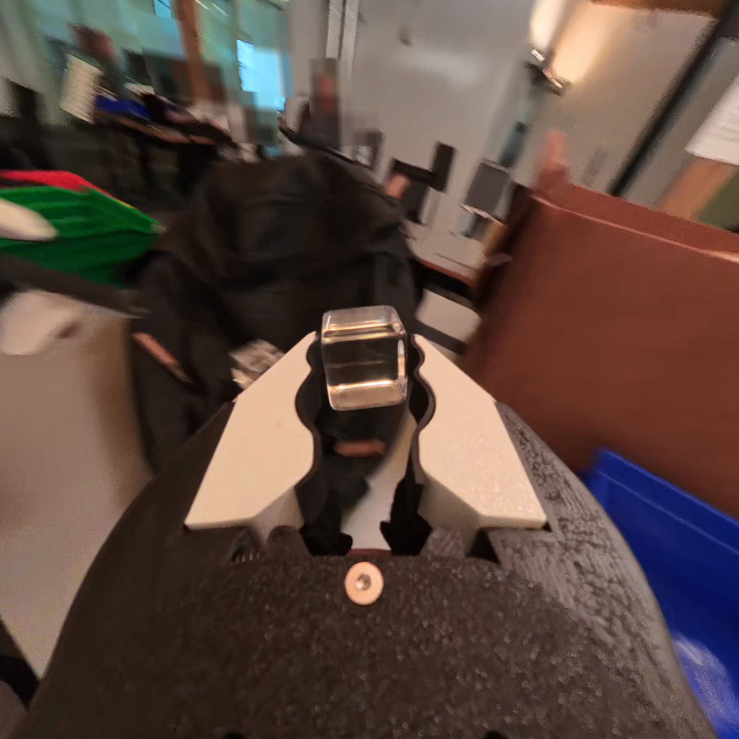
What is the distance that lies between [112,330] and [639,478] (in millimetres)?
650

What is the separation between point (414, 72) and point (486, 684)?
5.444 meters

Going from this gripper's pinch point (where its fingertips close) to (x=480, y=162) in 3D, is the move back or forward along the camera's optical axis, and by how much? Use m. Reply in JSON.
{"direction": "forward", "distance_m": 1.953}

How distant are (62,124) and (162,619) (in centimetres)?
762.6

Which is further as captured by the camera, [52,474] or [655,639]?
[52,474]

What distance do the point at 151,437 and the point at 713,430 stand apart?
0.507 meters

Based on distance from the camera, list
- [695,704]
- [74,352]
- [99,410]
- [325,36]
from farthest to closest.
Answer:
[325,36] > [74,352] > [99,410] > [695,704]

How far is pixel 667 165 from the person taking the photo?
475.8 centimetres

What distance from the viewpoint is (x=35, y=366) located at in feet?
1.204

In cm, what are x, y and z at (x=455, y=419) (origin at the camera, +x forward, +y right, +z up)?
(8.7, 2.4, -1.4)

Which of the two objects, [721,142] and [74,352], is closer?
[74,352]

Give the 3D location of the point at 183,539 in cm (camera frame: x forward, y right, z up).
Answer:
(5.9, -3.6, -3.3)

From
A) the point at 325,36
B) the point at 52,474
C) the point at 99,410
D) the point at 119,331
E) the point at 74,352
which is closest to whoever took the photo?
the point at 52,474

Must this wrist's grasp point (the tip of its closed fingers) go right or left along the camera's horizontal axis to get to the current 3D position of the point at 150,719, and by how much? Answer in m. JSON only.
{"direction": "left", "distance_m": 0.026}

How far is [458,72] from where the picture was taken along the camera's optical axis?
144.84 inches

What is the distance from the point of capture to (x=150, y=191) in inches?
141.54

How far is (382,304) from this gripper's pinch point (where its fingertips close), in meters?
0.187

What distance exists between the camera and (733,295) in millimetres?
235

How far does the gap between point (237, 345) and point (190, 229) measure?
145 millimetres

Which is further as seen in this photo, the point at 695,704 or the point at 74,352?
the point at 74,352

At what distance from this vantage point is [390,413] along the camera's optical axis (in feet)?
1.021

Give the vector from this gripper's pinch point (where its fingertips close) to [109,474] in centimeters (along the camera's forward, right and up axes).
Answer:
(14.0, -24.4, -11.4)

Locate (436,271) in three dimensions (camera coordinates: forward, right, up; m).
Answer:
(1.826, 0.396, 0.575)

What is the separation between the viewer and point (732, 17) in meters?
0.789

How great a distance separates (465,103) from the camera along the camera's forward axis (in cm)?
378.1

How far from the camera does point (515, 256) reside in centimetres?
32.4

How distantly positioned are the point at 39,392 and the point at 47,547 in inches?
7.45
